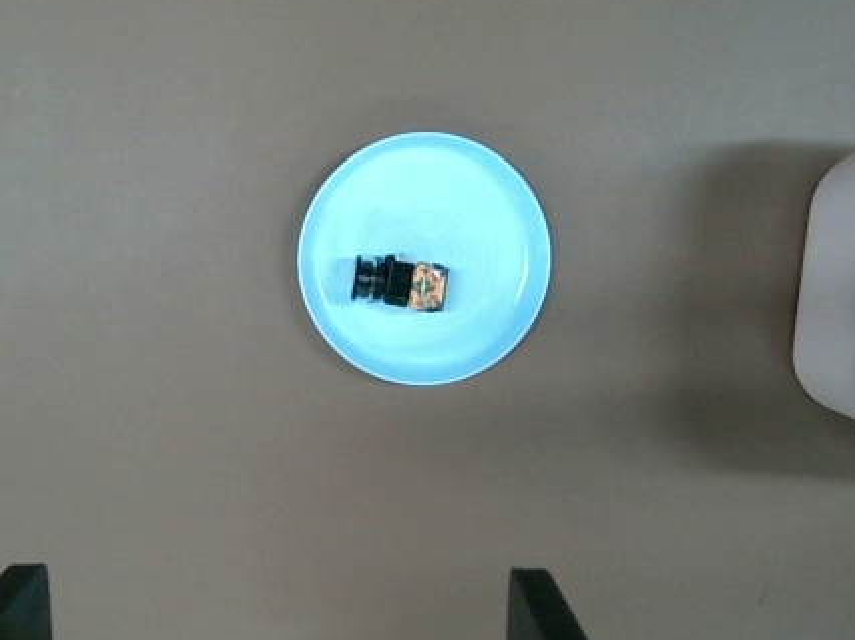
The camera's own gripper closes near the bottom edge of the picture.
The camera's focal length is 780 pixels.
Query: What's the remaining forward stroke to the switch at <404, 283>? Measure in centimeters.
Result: Approximately 40.2 centimeters.
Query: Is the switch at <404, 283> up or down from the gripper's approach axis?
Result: It's up.
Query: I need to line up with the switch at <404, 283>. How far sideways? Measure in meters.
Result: For the switch at <404, 283>: 0.065 meters right.
